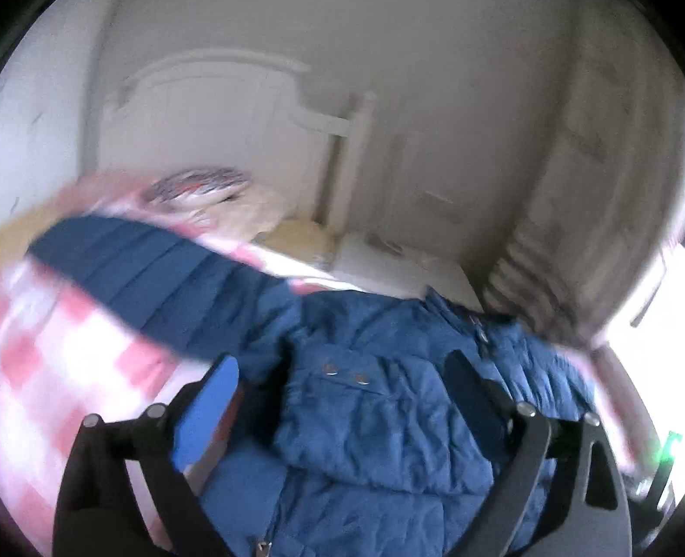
What distance separates the surface at (538, 185) from the camera? In m, please. Format: JSON

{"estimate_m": 0.722}

ok so the surface at (161, 225) and the surface at (237, 128), which one is further away from the camera in this shot
Format: JSON

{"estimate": "surface at (237, 128)"}

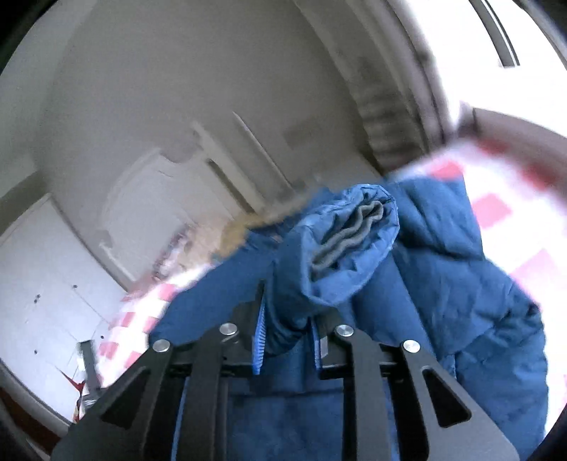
What distance separates the surface at (186, 151) from the camera? In m, please. Format: JSON

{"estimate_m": 1.037}

ok so the surface at (276, 198) and the surface at (223, 279), which one is further away from the camera in this shot
Format: JSON

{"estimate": "surface at (276, 198)"}

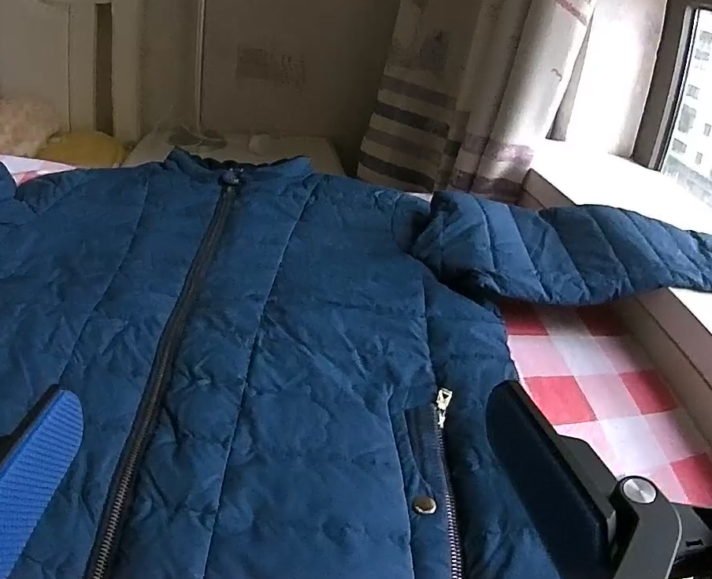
What distance separates the surface at (74, 380) from the camera? In m, please. Format: JSON

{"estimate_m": 0.282}

ok so the surface at (269, 458) and the surface at (311, 153), which one is further away from the camera in this shot
Format: JSON

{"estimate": "surface at (311, 153)"}

